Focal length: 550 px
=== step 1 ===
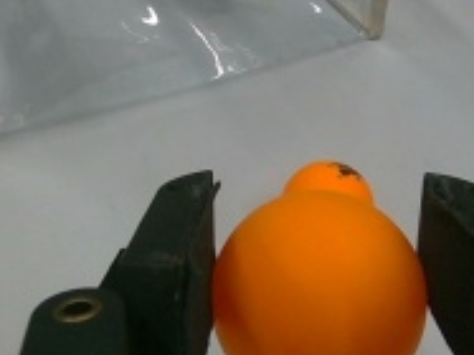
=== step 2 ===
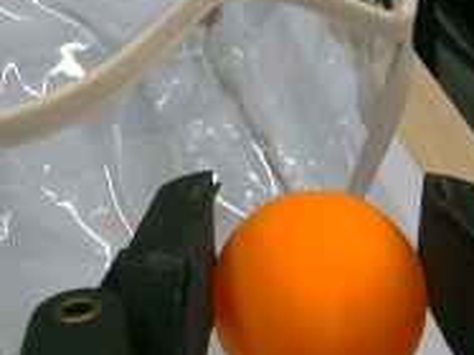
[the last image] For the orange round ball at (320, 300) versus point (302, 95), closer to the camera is the orange round ball at (320, 300).
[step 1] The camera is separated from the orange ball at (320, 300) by 8.0 centimeters.
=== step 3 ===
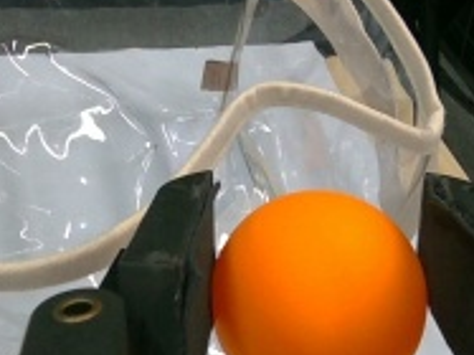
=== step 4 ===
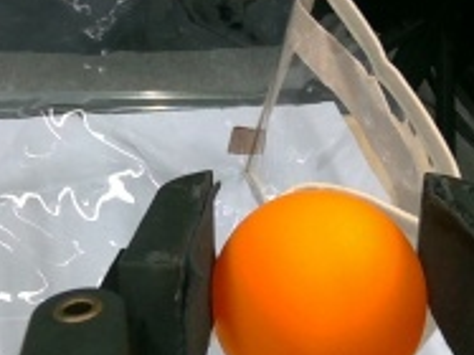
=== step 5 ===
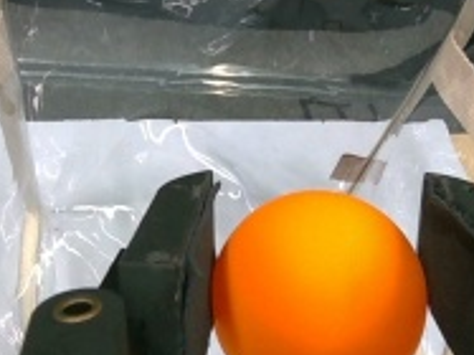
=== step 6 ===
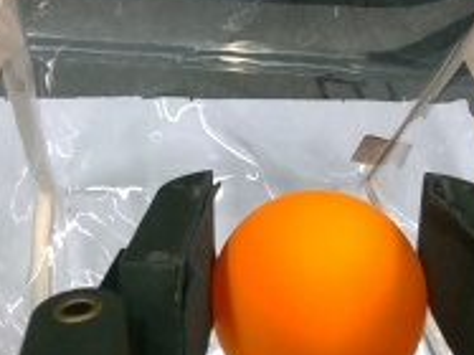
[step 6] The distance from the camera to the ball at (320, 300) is 8.3 centimeters.
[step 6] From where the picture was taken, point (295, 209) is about 9.5 centimeters away.
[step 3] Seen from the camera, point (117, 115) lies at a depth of 40.6 centimeters.
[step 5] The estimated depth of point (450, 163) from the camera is 46.6 centimeters.
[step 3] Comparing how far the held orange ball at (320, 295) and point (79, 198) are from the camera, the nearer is the held orange ball at (320, 295).
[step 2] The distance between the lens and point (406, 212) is 39.2 centimeters.
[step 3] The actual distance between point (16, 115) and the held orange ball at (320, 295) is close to 35.9 centimeters.
